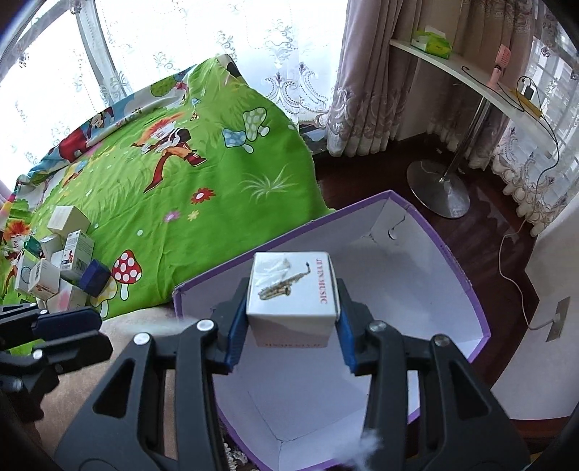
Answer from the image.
Which lies at a shorter distance from the camera: the purple box at (398, 236) or the white saxophone box at (293, 290)?

white saxophone box

In terms of distance to the camera, which is greater: the surface at (332, 77) or the surface at (345, 330)?

surface at (332, 77)

Which is nearer to us in this shot, the surface at (420, 282) or the surface at (346, 332)?

surface at (346, 332)

What's the extra depth of the surface at (236, 232) beyond the surface at (258, 284), in m? Just the number.

0.153

Give the depth of the surface at (135, 254) relative to the camera. Answer in m. Just the number.

0.245

How far apart are the white saxophone box at (293, 290) and the surface at (420, 282) in real space, point to point, in m? Just the number.

0.271

